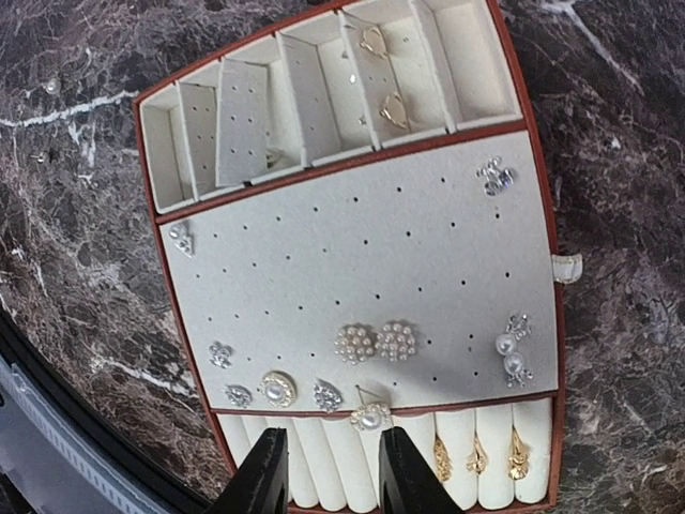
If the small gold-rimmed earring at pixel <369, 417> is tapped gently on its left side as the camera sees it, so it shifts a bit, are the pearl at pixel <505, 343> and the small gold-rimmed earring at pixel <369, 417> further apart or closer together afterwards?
closer together

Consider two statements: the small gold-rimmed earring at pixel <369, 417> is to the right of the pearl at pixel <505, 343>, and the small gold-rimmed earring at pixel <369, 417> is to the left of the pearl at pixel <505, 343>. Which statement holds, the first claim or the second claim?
the second claim

